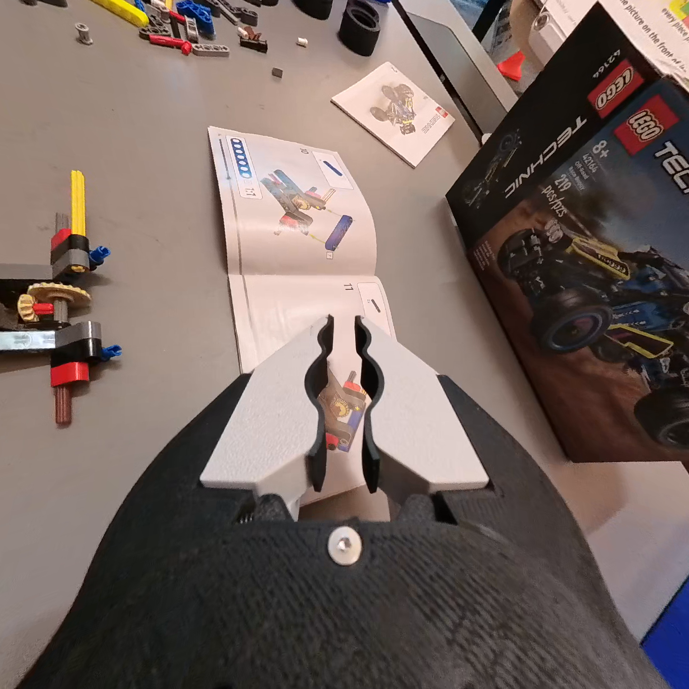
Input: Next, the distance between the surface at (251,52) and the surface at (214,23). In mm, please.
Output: 41 mm
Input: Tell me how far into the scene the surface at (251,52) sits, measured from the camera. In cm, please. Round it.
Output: 27 cm
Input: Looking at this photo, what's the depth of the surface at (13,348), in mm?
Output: 116 mm
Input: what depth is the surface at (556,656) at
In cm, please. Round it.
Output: 4 cm
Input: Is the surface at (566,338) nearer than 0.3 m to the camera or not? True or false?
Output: true
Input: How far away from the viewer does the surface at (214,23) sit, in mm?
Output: 262 mm
